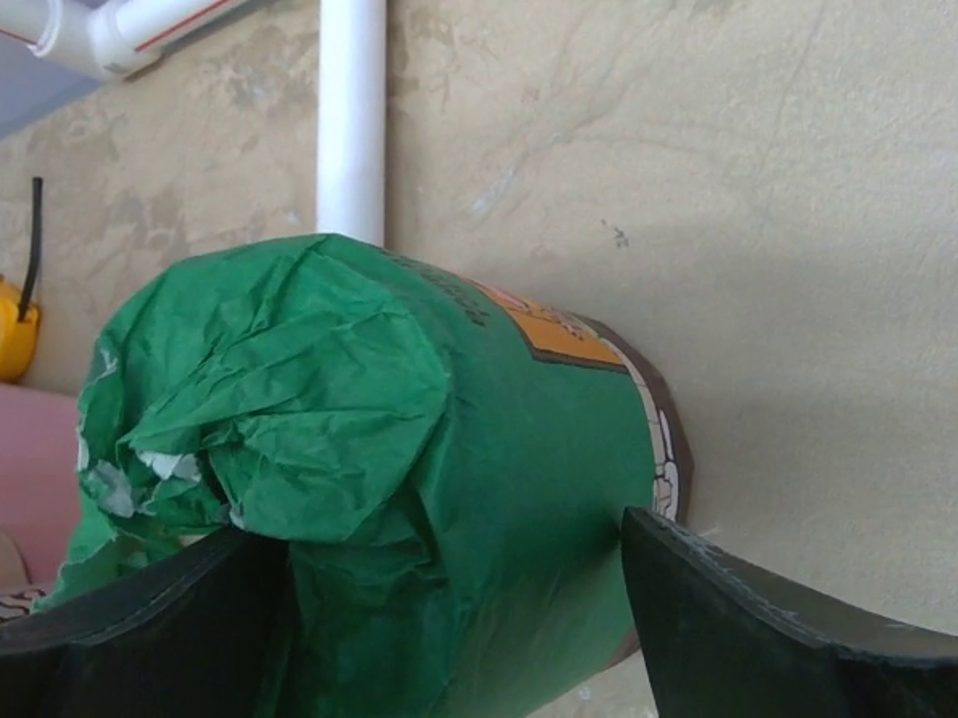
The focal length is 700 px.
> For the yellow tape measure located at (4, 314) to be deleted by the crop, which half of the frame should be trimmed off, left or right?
Left
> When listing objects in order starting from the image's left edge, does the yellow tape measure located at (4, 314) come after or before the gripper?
Before
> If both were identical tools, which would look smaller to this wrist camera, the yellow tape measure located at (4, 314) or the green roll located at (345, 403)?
The yellow tape measure
